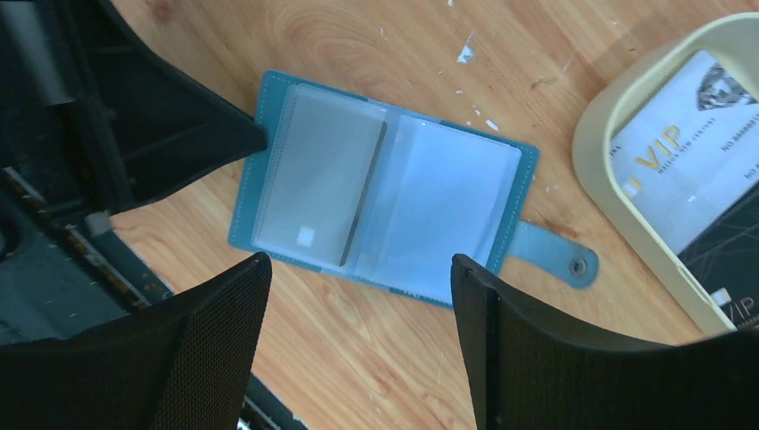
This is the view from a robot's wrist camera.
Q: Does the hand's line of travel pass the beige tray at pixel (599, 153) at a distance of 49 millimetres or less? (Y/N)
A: N
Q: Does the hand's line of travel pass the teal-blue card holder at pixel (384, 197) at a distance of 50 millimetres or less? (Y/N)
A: Y
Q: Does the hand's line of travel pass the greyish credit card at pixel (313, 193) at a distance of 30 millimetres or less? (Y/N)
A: N
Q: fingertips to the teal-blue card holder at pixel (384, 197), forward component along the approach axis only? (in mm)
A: I'd say 68 millimetres.
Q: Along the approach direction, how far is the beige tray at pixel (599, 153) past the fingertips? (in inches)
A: About 2.2 inches, forward only.
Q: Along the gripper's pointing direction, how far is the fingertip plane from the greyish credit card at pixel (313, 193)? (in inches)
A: Around 2.8 inches forward.
